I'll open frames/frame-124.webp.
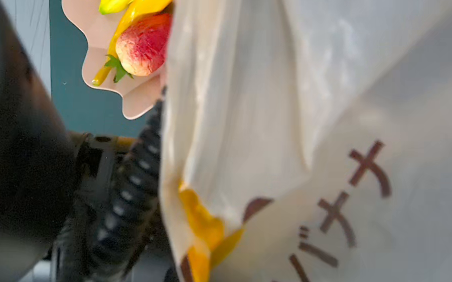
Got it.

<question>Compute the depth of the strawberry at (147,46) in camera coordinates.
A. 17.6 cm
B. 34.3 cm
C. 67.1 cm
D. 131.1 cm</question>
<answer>B</answer>
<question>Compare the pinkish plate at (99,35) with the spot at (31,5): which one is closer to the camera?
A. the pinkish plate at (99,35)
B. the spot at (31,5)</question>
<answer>A</answer>
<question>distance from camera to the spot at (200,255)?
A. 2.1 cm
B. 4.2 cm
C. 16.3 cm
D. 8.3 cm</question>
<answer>D</answer>
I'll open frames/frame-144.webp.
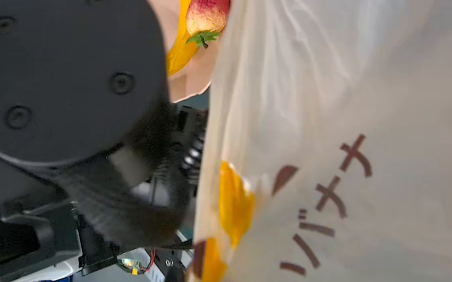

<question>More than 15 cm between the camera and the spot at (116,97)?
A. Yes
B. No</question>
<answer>B</answer>
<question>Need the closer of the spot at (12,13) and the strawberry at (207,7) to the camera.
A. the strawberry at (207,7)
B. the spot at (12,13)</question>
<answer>B</answer>
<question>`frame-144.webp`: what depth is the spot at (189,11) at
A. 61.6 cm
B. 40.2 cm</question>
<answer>B</answer>
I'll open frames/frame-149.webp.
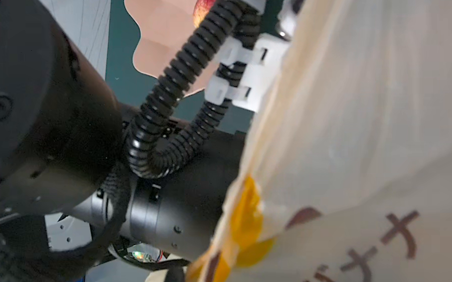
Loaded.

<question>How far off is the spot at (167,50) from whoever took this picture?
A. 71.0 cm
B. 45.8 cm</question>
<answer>B</answer>
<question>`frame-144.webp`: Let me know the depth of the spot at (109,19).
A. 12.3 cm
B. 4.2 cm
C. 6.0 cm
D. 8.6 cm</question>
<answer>D</answer>
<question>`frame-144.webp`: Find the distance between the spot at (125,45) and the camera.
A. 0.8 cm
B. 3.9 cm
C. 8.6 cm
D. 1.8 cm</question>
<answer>C</answer>
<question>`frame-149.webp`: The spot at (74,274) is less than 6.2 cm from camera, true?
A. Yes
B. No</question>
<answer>B</answer>
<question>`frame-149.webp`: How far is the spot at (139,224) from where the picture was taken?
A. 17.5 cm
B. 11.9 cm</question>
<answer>A</answer>
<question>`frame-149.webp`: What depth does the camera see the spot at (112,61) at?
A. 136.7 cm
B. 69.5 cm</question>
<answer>B</answer>
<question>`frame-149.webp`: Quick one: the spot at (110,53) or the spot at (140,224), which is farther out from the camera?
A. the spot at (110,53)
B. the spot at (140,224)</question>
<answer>A</answer>
